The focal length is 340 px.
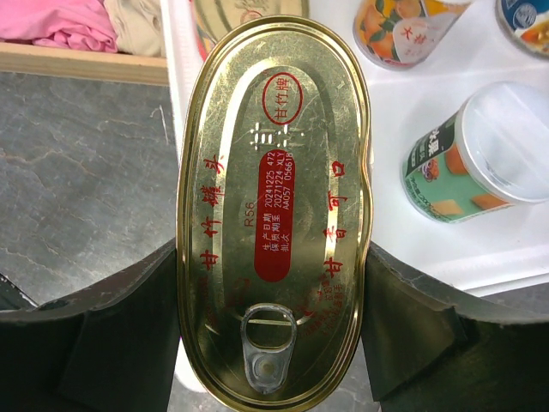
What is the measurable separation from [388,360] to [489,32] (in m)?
0.293

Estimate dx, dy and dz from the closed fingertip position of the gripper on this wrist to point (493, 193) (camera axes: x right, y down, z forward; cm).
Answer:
(11.4, -2.4, 2.0)

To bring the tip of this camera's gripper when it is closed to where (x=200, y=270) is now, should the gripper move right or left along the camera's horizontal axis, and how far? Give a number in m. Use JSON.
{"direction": "left", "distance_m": 0.025}

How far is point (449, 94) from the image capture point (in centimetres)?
25.3

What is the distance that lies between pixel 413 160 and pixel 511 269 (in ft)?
0.324

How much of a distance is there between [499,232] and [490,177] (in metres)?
0.085

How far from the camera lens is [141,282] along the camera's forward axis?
9.2 centimetres

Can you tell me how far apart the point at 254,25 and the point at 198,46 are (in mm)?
115

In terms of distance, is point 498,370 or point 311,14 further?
point 311,14

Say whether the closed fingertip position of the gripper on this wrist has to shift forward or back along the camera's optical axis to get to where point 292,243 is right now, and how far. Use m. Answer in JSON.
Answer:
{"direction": "back", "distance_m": 0.029}

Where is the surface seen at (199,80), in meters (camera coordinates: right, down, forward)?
(-0.028, -0.048, 0.126)

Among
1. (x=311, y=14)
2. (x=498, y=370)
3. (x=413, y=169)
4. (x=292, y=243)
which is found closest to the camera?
(x=498, y=370)

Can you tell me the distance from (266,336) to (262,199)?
0.049 meters

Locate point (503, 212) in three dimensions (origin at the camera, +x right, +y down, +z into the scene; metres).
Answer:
(0.161, 0.004, 0.234)

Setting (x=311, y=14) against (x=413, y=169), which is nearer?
(x=413, y=169)

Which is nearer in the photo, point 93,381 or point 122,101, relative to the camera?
point 93,381

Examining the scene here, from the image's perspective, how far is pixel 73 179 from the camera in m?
0.499

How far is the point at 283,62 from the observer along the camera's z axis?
0.410ft

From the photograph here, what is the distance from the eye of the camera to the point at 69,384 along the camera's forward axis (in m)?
0.063

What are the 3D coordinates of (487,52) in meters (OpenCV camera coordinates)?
(0.172, -0.125, 0.267)

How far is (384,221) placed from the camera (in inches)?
8.80

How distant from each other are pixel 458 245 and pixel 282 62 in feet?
0.573

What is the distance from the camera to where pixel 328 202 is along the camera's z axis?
4.74 inches

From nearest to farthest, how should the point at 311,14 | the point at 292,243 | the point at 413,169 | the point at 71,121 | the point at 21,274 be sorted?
1. the point at 292,243
2. the point at 413,169
3. the point at 311,14
4. the point at 21,274
5. the point at 71,121

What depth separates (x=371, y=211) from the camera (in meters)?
0.120

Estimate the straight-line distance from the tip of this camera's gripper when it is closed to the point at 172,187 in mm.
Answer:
399

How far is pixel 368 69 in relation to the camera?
9.83 inches
